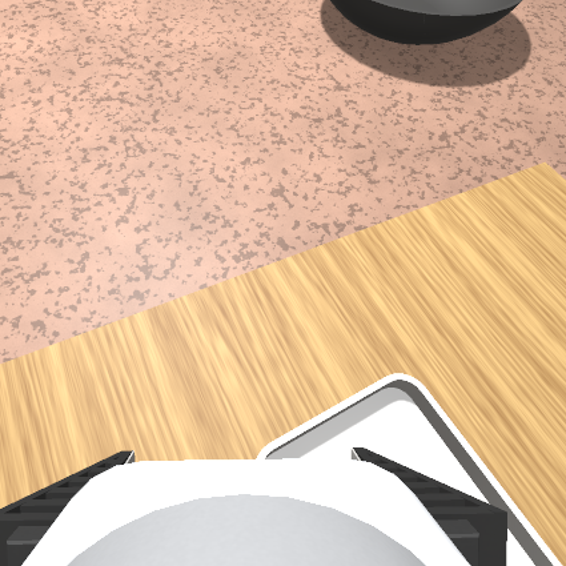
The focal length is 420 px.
- Operator question: is the spot at x=477, y=77 to the gripper's left in this view?
- no
- Am I supposed to move up or down in my camera frame to point at the spot at x=477, y=77?
- up
- How much further along its pointing direction must the tool tip go to reach the level of the spot at x=477, y=77 in millimetres?
- 197 millimetres
